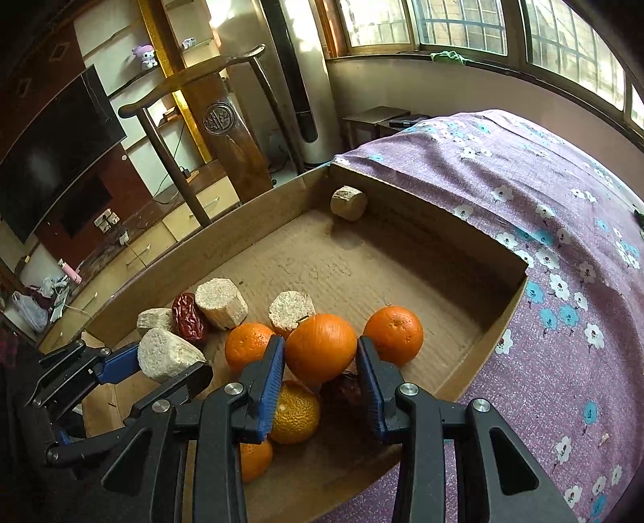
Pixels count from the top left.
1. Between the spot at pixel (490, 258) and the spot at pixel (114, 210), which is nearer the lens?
The spot at pixel (490, 258)
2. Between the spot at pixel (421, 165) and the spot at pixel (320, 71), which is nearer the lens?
The spot at pixel (421, 165)
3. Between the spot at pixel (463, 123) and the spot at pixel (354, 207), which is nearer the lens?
The spot at pixel (354, 207)
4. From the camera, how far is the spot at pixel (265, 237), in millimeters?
231 millimetres
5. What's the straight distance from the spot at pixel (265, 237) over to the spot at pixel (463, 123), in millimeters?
399 millimetres
